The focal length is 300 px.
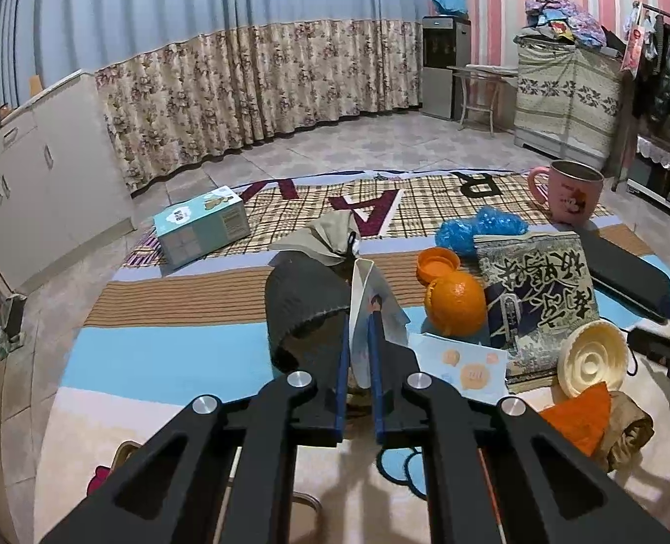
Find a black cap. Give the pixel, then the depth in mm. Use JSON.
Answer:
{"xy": [303, 308], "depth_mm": 178}

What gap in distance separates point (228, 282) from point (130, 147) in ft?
6.589

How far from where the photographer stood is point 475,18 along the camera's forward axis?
181.1 cm

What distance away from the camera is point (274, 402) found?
0.232 ft

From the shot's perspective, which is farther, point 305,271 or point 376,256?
point 376,256

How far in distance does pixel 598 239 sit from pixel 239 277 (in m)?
0.405

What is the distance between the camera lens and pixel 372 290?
0.132 m

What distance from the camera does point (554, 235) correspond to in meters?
0.198

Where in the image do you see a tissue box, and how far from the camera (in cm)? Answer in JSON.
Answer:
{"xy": [200, 229], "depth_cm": 31.5}

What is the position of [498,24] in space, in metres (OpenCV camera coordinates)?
(1.389, -2.136, 1.684)

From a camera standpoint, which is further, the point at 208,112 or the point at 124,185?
the point at 208,112

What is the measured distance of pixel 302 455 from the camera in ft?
0.535

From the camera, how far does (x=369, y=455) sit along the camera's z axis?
0.521 ft

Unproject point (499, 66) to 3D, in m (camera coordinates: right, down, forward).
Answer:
(1.366, -1.711, 1.840)

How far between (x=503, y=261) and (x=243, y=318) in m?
0.217

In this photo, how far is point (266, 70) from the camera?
6.115 ft

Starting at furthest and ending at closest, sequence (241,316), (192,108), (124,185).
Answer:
1. (192,108)
2. (124,185)
3. (241,316)

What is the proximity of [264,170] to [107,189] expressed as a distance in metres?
0.983

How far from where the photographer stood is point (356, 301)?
12.2cm
